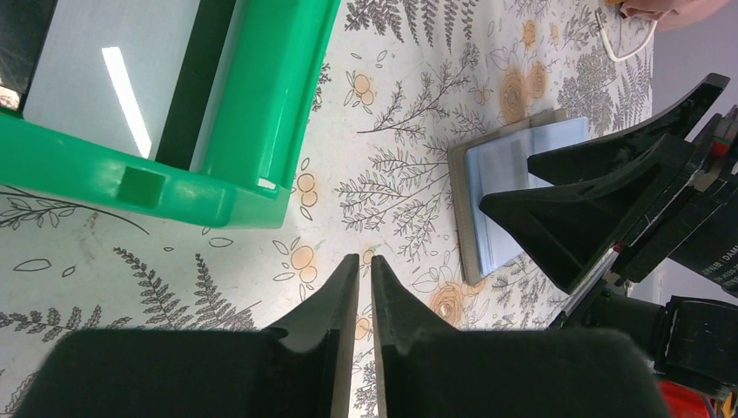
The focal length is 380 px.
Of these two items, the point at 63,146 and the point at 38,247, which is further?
the point at 38,247

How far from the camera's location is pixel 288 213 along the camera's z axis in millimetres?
177

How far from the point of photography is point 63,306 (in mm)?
126

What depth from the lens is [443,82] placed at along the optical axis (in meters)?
0.24

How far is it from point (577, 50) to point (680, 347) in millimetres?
303

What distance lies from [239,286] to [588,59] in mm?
396

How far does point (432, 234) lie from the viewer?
0.25 meters

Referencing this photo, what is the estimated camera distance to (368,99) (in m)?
0.20

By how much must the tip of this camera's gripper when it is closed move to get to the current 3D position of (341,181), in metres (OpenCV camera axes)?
(-0.013, -0.035, 0.046)

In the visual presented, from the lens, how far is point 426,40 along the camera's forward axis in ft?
0.73

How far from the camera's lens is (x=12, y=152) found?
0.06 m

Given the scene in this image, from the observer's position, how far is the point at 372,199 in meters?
0.21

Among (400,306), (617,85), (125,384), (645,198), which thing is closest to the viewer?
(125,384)

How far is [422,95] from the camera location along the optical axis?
226 mm

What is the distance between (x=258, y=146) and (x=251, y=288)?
77 mm

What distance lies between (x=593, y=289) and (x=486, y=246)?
0.24 m

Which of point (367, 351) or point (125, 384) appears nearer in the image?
point (125, 384)

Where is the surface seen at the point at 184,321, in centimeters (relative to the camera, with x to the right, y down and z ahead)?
(-7.6, 4.4, 15.2)

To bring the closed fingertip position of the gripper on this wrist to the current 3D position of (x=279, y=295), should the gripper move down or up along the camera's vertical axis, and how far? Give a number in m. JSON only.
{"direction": "down", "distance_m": 0.021}

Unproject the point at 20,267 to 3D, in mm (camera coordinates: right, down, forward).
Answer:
(-111, 17, 118)

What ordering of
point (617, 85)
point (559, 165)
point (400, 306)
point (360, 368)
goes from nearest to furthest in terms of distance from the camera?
point (400, 306) → point (360, 368) → point (559, 165) → point (617, 85)

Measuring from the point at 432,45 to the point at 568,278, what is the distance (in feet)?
0.53

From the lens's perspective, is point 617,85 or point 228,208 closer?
point 228,208

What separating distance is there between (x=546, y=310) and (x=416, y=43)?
11.57 inches

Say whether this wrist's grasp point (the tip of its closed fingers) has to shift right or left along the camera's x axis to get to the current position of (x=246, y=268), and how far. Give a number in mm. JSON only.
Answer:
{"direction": "left", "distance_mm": 53}

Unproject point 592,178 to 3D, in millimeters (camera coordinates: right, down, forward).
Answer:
(159, -25, 267)

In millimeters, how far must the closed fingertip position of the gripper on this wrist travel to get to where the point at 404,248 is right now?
84
